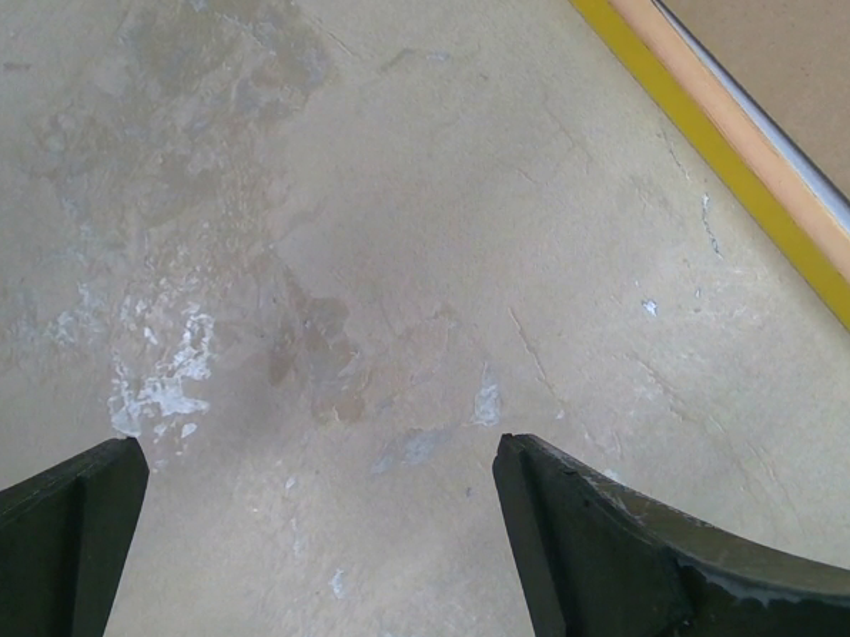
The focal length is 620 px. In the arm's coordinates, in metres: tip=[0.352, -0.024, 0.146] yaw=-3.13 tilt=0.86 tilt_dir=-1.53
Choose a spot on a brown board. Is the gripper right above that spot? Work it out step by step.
Brown board: pixel (837, 63)
Where the gripper would land: (347, 411)
Error right in the picture ≈ 0.219 m
Error up in the picture ≈ 0.156 m
Picture right, in the arm's axes = (cos(yaw), sin(yaw)) = (cos(-3.13), sin(-3.13)) = (-1.000, -0.012)
Picture up, in the arm's axes = (-sin(yaw), cos(yaw)) = (0.012, -1.000)
Move = error right × picture right + error up × picture up = 0.219 × (-1.000, -0.012) + 0.156 × (0.012, -1.000) = (-0.217, -0.159) m
Goal = tip + move = (0.352, -0.024) + (-0.217, -0.159) = (0.135, -0.183) m
Distance to move = √((-0.217)² + (-0.159)²) = 0.269 m
Lined up (within 0.02 m)? 0.269 ≥ 0.02, so no
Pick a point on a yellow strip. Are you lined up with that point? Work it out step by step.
Yellow strip: pixel (632, 53)
Where the gripper would land: (347, 411)
Error right in the picture ≈ 0.127 m
Error up in the picture ≈ 0.162 m
Picture right, in the arm's axes = (cos(yaw), sin(yaw)) = (cos(-3.13), sin(-3.13)) = (-1.000, -0.012)
Picture up, in the arm's axes = (-sin(yaw), cos(yaw)) = (0.012, -1.000)
Move = error right × picture right + error up × picture up = 0.127 × (-1.000, -0.012) + 0.162 × (0.012, -1.000) = (-0.125, -0.164) m
Goal = tip + move = (0.352, -0.024) + (-0.125, -0.164) = (0.227, -0.188) m
Distance to move = √((-0.125)² + (-0.164)²) = 0.206 m
Lined up (within 0.02 m)? 0.206 ≥ 0.02, so no
